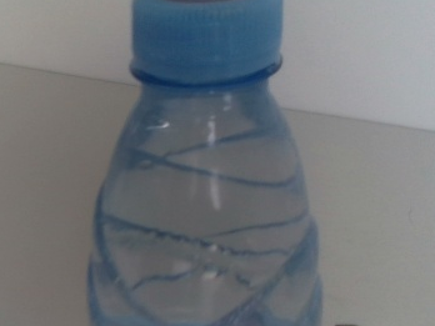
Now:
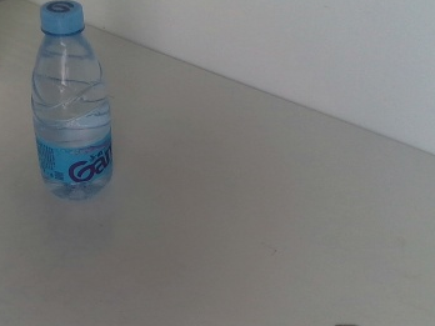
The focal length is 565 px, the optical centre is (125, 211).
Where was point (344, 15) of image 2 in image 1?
out of view
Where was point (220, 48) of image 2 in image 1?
[54, 45]
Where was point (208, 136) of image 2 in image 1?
[38, 137]
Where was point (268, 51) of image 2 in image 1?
[106, 37]
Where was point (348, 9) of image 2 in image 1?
out of view
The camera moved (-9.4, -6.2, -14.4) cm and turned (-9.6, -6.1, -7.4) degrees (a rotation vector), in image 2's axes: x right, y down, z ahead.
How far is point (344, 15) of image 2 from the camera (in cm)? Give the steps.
Match in image 1: out of view, so can't triangulate
Depth by eye ≈ 53.4 cm
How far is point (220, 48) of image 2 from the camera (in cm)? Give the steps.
Match in image 1: (54, 45)
Lens distortion: small
With the camera's turn undone = (54, 45) rotated by (9.6, 6.1, 7.4) degrees = (141, -67)
Parallax in y = -67 − 48 = -115 px
Pixels from centre = -67 − 211 = -278 px
Depth = (focal length × move down − pixels from centre × move ahead) ÷ parallax = (565 × (-6.2) − (-278) × (-14.4)) ÷ (-115) = (-3503 − 4003.2) ÷ (-115) = -7506.2 ÷ (-115) = 65.3 cm
